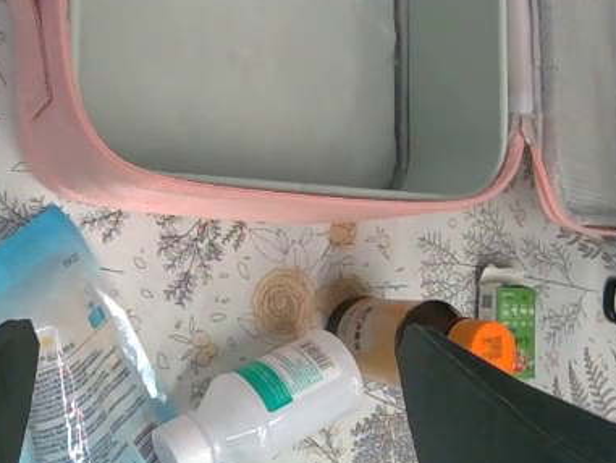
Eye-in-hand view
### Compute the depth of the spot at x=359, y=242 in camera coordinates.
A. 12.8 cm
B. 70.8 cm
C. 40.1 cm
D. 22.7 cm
C.

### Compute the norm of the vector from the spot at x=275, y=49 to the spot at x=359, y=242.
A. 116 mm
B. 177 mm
A.

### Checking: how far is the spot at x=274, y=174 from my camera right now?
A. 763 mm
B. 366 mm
B.

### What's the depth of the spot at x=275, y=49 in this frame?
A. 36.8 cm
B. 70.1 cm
A.

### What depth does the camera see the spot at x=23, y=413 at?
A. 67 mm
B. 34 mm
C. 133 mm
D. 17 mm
C.

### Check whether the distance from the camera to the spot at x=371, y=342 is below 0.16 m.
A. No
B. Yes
A.

